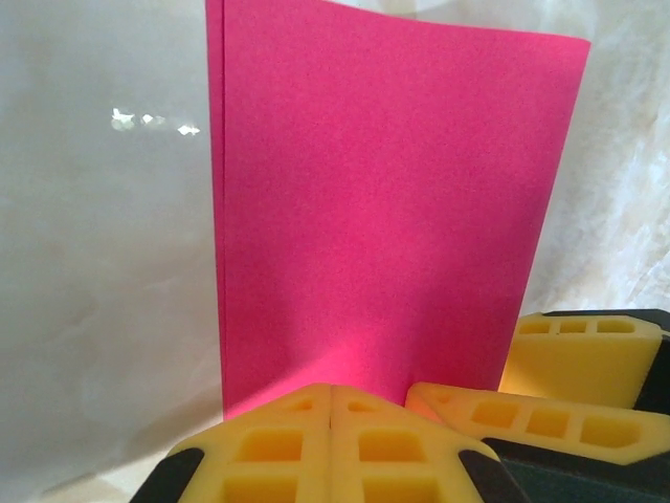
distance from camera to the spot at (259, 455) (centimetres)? Somewhere near 7.3 cm.
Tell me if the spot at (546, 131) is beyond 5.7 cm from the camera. Yep
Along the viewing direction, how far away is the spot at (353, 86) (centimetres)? About 8.3 cm from the camera.
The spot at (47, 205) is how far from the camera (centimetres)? Its depth is about 6.1 cm.
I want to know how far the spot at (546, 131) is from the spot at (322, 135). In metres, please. That's roughly 0.073 m.
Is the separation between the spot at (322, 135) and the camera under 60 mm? Nope
